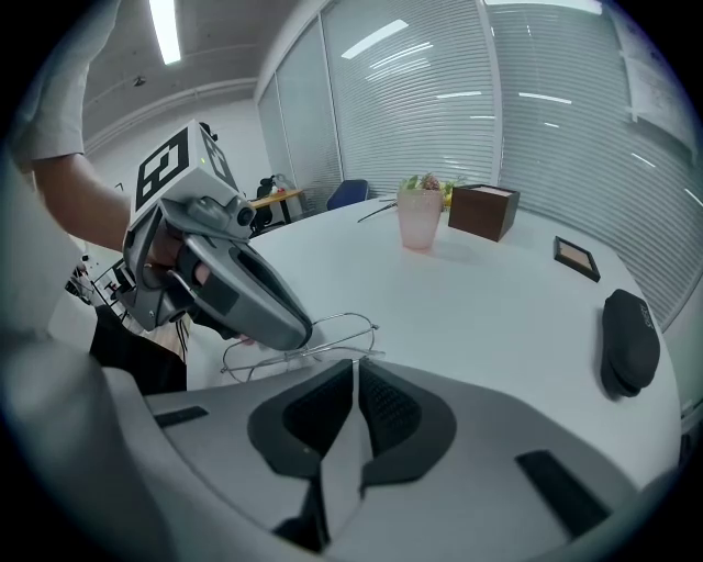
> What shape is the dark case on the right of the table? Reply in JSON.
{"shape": "elongated oval"}
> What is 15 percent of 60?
15 percent of 60 is 9.
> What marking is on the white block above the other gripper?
A black-and-white square marker
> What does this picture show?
A wrist or gripper camera view shows a person using a grey gripper by a pair of glasses on a white table, with a pink cup, a brown box and a dark case also on it.
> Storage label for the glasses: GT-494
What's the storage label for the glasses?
GT-494
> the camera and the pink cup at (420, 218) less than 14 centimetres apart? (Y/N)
N
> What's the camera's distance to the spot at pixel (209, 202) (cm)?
9.7
